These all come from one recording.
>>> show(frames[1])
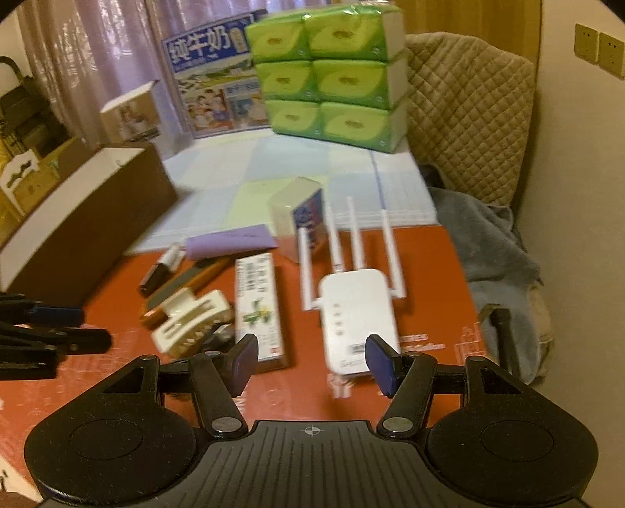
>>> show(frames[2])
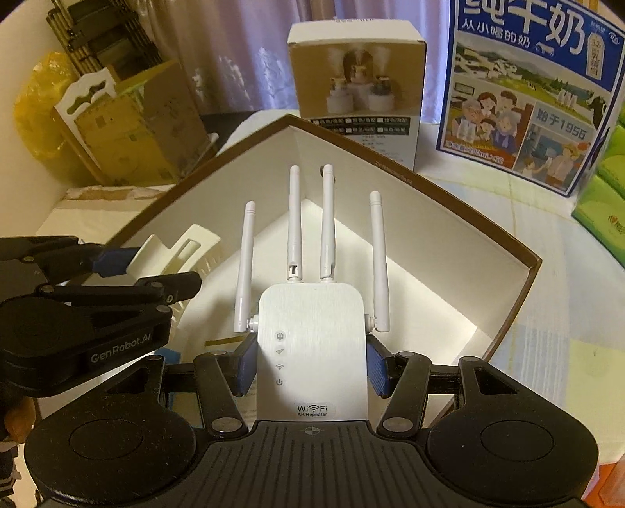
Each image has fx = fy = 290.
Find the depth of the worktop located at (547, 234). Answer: 0.275 meters.
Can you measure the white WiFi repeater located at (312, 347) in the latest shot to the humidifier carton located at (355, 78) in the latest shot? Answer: 0.250 meters.
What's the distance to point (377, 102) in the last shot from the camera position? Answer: 0.259 meters.
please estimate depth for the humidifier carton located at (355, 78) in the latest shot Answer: 0.238 meters.
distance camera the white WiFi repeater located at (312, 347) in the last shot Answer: 0.127 meters.
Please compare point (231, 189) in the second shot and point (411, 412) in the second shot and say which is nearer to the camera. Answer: Point (411, 412) in the second shot.
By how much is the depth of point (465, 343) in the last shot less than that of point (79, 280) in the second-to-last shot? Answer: 0.103 meters.
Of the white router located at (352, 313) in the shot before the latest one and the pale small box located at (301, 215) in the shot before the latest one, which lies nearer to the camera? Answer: The white router.
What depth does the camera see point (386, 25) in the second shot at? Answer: 0.218 meters.
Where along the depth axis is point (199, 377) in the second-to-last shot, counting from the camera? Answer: 0.077 meters.
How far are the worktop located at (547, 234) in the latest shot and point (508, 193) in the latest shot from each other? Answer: 0.076 meters.
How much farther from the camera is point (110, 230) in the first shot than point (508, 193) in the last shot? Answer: 0.050 meters.
